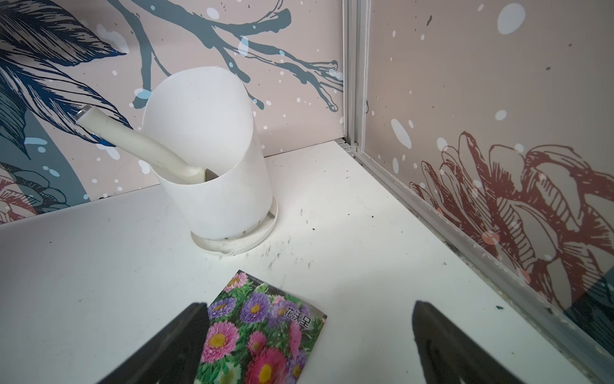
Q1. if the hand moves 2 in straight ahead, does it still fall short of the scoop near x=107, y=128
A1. yes

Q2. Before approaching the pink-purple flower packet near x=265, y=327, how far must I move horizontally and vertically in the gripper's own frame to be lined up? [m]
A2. 0.039 m to the left, 0.105 m down

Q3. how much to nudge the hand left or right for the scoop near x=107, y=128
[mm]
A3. 172 mm to the left

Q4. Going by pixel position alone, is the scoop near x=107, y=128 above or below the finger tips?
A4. above

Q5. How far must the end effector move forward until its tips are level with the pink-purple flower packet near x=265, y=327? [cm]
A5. roughly 6.2 cm

